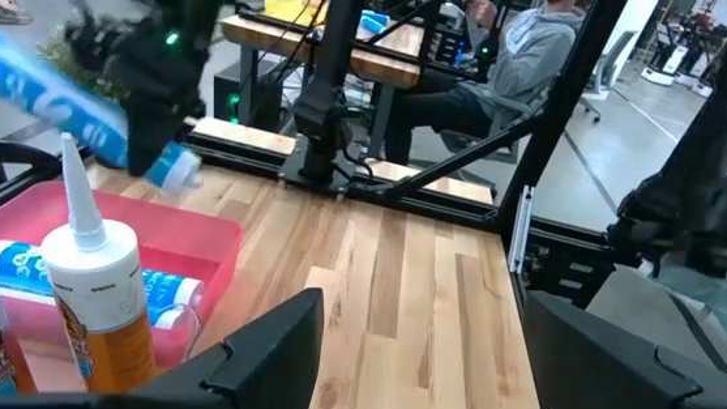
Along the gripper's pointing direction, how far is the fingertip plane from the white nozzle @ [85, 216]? 13.3 cm
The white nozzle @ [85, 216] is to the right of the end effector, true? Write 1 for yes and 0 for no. 0
